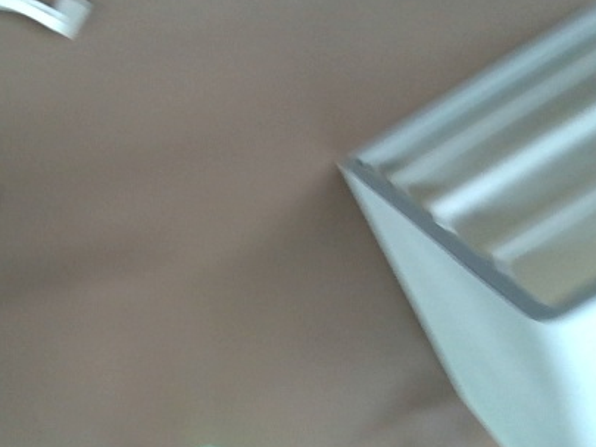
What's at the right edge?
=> It is a white, box-like object with a grey rim.
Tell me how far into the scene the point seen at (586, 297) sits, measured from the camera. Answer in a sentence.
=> Relative to the camera, the point seen at (586, 297) sits at a depth of 29.0 centimeters.
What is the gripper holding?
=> Nothing visible
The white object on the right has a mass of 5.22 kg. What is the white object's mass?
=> The white object's mass is 5.22 kg.
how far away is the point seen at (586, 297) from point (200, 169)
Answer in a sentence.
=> Measured in 3D, the distance from point (200, 169) to the point seen at (586, 297) is 31.6 centimeters.
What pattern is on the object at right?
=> Parallel ridges or slats
